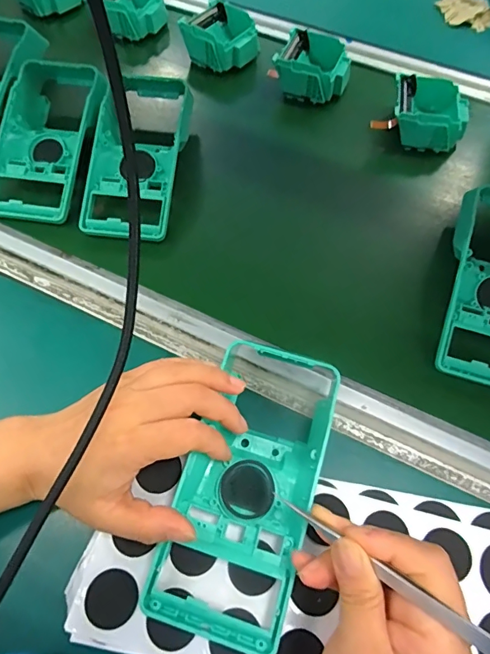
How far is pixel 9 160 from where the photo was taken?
43.6 centimetres

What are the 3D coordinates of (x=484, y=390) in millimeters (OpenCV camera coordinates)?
(195, 52, 360)

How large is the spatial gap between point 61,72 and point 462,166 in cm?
48.7

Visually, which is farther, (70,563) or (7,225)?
(7,225)

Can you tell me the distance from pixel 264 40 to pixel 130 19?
17.0 centimetres

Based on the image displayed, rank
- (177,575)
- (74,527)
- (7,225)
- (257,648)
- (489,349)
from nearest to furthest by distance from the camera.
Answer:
(257,648), (177,575), (74,527), (489,349), (7,225)

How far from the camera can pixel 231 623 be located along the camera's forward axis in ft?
0.810

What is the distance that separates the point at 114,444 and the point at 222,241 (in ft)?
0.810

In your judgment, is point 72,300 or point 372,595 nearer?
point 372,595

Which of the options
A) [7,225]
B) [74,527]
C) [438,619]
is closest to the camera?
[438,619]

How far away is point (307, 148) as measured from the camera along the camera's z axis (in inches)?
19.62

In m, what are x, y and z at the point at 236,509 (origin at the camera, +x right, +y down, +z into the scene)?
(-0.006, 0.116, 0.282)

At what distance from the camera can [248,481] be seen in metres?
0.290

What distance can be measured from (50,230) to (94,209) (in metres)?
0.046

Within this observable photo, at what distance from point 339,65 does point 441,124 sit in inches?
5.55

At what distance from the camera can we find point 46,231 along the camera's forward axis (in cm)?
42.1

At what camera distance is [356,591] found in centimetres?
21.0

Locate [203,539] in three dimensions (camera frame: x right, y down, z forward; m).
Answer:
(-0.025, 0.125, 0.260)

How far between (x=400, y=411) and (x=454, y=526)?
88mm

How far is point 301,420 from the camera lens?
13.17 inches

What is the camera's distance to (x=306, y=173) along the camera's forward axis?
481 millimetres

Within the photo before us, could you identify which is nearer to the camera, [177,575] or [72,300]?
[177,575]

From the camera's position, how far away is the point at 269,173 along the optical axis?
1.558ft
